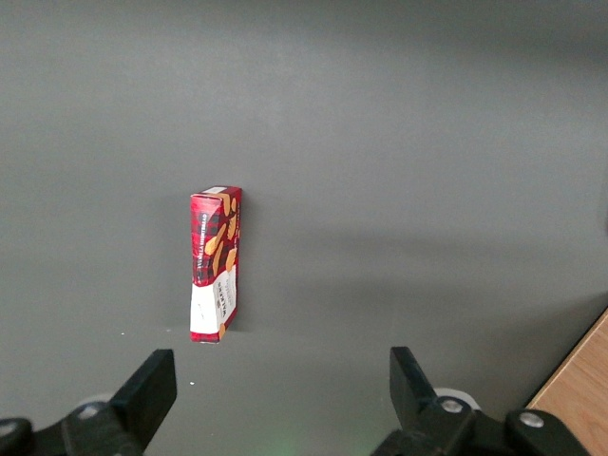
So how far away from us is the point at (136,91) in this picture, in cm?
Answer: 50.6 cm
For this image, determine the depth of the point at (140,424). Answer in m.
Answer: 0.113 m
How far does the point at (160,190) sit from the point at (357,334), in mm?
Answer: 378 mm
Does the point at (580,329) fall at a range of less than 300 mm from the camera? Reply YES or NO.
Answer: NO
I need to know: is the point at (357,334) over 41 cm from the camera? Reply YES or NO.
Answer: YES
